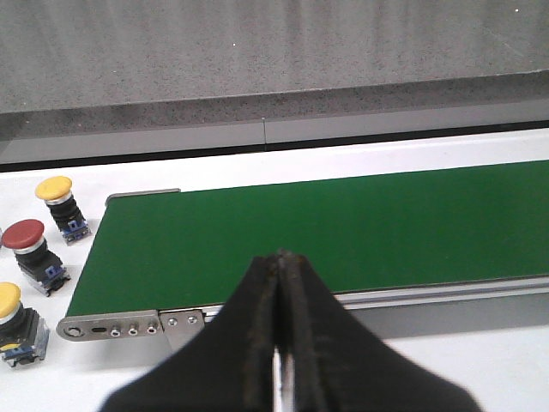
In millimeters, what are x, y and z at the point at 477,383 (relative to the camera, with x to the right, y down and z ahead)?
(164, 160, 345)

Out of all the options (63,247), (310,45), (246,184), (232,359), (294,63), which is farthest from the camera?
(310,45)

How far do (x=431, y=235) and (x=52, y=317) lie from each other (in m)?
0.372

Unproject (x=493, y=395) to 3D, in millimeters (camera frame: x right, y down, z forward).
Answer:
(173, 165, 336)

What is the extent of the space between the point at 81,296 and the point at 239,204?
164 millimetres

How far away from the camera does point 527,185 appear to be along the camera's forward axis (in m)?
0.425

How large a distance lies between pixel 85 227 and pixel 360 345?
48.8 cm

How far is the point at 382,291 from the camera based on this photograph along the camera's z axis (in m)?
0.340

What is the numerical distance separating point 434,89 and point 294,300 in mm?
552

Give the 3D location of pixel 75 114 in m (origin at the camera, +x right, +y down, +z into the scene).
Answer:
(-0.270, -0.097, 0.571)

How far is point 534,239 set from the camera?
36.9 centimetres

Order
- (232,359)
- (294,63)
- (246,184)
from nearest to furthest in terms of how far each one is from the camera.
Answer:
(232,359), (246,184), (294,63)

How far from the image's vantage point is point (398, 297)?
1.121ft

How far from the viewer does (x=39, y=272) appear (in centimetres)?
42.0

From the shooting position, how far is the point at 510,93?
22.98 inches

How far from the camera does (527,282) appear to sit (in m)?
0.342

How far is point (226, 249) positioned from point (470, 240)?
0.711ft

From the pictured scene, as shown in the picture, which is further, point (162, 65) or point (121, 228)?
point (162, 65)

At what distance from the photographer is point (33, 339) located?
0.368 metres

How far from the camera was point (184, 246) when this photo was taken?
1.274ft

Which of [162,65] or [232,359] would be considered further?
[162,65]

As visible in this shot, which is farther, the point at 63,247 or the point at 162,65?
the point at 162,65

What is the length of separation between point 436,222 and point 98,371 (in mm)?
332
